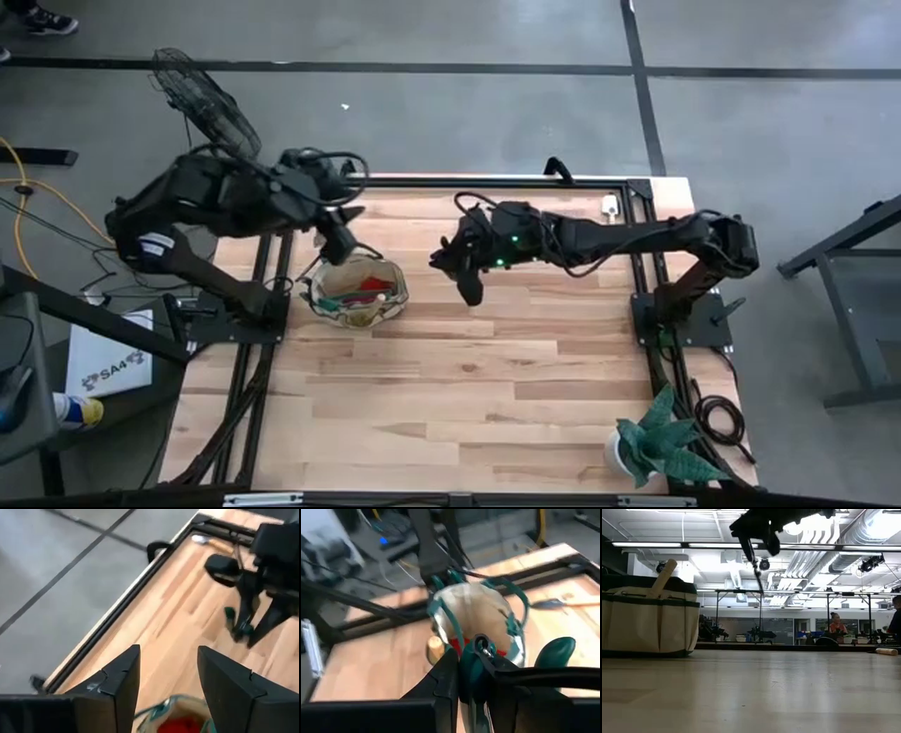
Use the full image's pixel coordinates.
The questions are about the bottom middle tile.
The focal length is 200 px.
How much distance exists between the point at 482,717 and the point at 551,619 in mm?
411

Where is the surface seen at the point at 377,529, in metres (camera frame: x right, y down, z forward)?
(-0.409, -0.509, 1.121)

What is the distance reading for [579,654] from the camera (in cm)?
36.4

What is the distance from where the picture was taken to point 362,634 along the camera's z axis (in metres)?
0.58

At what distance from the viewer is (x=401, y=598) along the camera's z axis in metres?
0.68

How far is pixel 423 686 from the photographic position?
6.4 cm

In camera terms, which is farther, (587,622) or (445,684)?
(587,622)

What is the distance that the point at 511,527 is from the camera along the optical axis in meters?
2.86

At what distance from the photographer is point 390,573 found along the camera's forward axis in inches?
113.04

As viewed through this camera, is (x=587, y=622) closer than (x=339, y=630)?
Yes

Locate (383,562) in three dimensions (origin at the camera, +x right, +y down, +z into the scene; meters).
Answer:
(-0.279, -0.245, 0.840)

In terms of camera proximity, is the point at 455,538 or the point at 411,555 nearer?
the point at 411,555

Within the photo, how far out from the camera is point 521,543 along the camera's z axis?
2466 mm

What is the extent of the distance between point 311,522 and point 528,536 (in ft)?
8.95

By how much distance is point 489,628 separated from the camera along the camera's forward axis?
37.5cm

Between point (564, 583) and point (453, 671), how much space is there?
21.20 inches

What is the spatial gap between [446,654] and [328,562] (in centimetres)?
258.9

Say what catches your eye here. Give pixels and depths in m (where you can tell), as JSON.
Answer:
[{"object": "metal pivot bolt", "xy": [481, 644], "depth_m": 0.101}, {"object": "green-handled pruning shears", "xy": [556, 654]}, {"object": "wooden-handled trowel", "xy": [571, 601], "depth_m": 0.452}]
